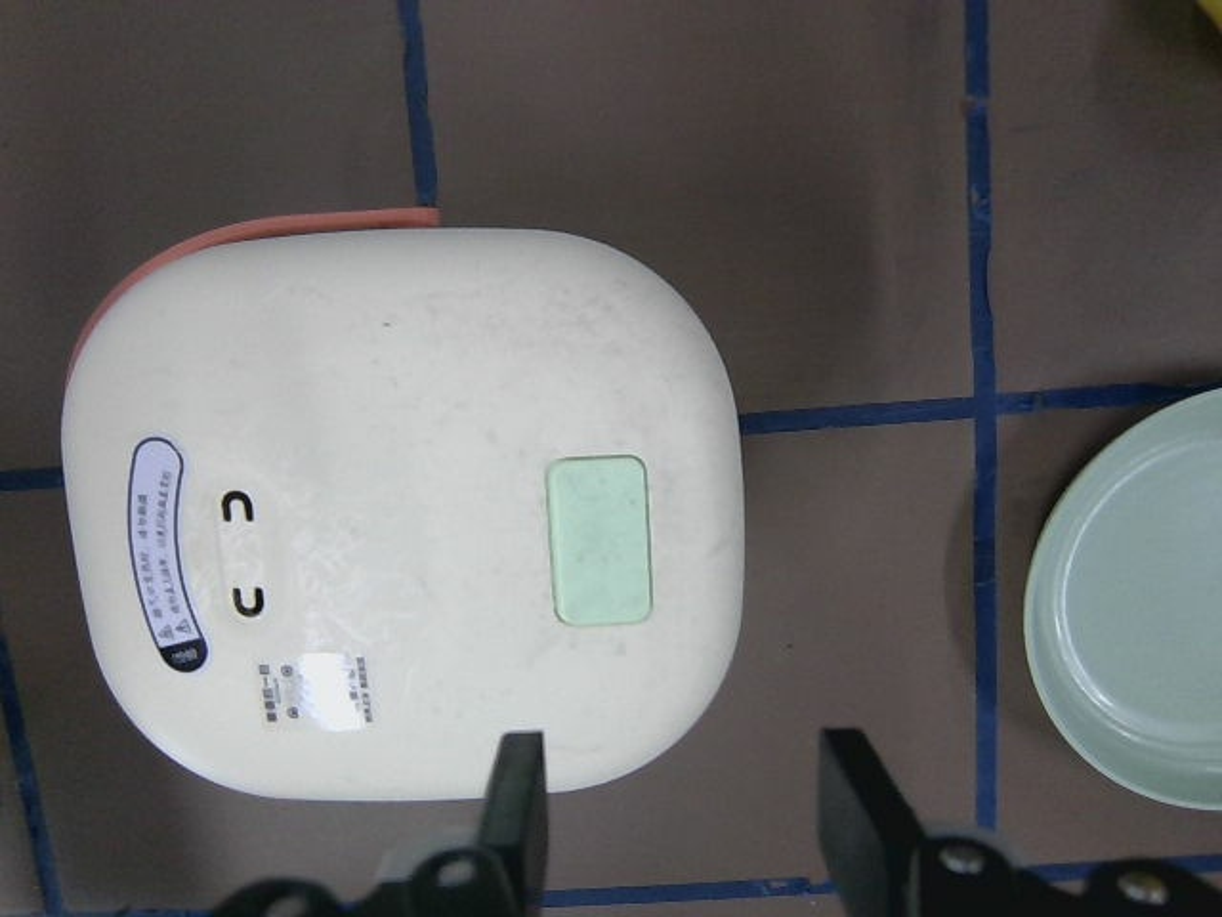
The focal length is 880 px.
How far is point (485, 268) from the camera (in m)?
0.22
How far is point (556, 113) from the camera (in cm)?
38.4
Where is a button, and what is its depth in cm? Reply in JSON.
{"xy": [598, 541], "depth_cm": 22.6}
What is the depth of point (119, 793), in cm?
44.9
